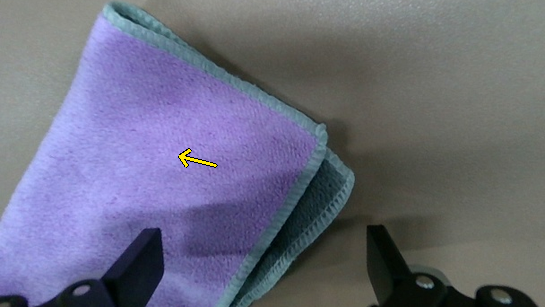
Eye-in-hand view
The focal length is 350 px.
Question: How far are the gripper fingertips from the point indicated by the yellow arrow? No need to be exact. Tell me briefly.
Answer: I'd put it at 5 cm.

